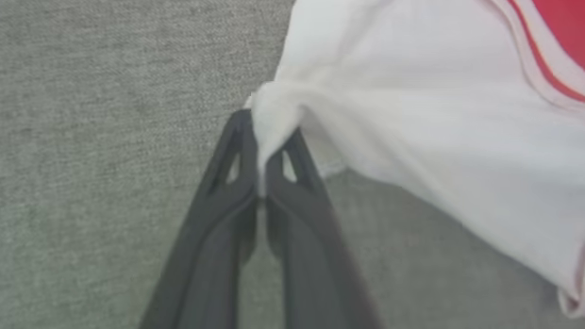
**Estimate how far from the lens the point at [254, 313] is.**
About 134 mm.

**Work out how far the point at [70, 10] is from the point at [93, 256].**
About 74 mm.

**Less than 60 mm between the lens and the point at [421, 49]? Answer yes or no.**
No.

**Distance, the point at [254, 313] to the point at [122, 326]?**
About 35 mm.

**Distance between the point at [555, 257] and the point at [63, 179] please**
About 143 mm.

